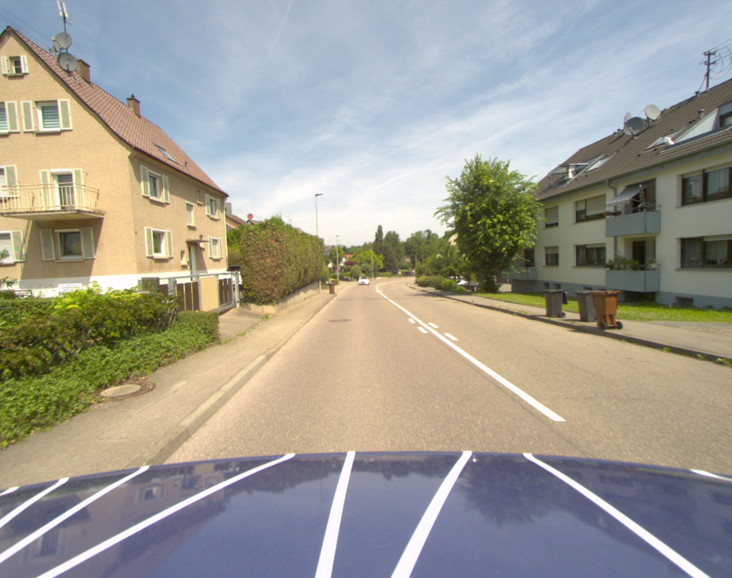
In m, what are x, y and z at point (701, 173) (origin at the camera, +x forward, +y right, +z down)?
(13.97, 13.12, -4.55)

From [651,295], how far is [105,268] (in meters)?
24.1

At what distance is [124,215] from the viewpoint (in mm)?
13980

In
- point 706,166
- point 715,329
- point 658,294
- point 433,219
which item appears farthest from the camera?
point 433,219

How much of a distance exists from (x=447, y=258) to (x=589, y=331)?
22840 mm

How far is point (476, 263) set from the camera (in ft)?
79.3

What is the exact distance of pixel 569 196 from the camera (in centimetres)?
2120

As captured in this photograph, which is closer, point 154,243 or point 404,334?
point 404,334

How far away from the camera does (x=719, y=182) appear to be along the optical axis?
13875 millimetres

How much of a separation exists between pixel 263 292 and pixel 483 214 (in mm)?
15096

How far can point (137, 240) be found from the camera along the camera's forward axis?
14.4 m

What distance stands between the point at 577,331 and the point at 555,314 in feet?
4.31

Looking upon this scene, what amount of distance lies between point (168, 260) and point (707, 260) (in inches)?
931

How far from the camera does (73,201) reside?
13808mm

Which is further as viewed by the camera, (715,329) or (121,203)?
(121,203)

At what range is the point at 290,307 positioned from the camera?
54.2ft

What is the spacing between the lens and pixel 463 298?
23.4m

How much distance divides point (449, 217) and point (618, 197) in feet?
29.9

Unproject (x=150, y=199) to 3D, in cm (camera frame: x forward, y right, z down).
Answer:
(1554, -1012, -417)

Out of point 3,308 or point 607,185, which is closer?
point 3,308

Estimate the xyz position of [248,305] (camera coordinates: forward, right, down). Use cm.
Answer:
(1343, -468, 64)

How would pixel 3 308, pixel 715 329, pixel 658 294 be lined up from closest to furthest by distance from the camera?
pixel 3 308, pixel 715 329, pixel 658 294

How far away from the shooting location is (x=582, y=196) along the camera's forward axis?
20528 millimetres
